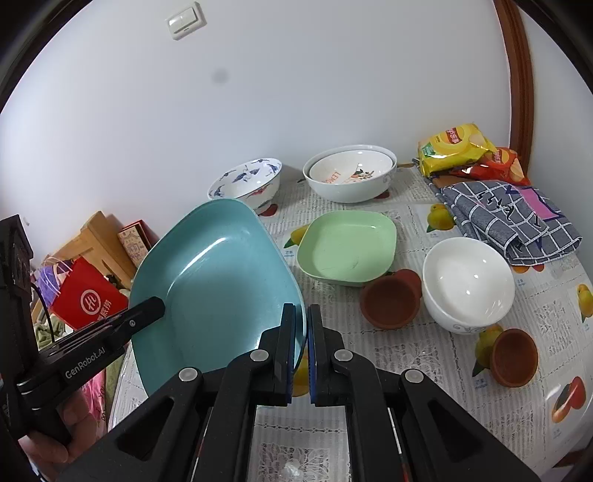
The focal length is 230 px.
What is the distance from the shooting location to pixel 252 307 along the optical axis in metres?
0.136

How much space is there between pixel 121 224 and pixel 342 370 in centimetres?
99.5

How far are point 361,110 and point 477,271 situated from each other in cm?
42.0

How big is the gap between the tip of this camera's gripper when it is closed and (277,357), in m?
0.056

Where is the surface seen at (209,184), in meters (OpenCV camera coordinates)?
(-0.263, -0.197, 0.597)

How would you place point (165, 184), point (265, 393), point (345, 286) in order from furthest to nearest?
point (165, 184)
point (345, 286)
point (265, 393)

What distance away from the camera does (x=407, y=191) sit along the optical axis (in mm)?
423

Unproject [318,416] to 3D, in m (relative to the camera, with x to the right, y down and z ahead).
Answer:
(0.019, 0.175, 0.198)

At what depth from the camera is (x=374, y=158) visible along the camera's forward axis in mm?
463

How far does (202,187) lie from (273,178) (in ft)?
0.967

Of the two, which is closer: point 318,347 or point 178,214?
point 318,347

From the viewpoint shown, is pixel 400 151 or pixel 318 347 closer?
pixel 318 347

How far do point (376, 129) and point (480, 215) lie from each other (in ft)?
1.080

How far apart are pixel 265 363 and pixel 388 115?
0.557 meters

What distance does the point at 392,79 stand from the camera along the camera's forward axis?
0.373 metres

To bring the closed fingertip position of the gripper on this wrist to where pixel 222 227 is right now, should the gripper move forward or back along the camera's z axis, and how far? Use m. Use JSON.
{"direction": "forward", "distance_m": 0.033}

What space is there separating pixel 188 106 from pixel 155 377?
1.920 feet

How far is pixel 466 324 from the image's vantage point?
0.550 ft

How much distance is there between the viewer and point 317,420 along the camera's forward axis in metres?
0.195

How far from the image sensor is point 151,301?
150 mm

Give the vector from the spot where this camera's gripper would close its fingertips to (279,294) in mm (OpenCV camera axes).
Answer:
(-14, -12, 1)

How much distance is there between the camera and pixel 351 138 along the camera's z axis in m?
0.490

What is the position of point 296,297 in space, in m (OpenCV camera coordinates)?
(-0.002, 0.023, 0.116)

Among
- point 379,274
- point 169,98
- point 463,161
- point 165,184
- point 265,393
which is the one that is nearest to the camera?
point 265,393

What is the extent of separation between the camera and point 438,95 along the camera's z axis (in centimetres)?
37.3

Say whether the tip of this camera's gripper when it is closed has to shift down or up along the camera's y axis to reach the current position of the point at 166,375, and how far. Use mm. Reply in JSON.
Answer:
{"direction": "down", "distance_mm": 55}

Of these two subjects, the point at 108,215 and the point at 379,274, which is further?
the point at 108,215
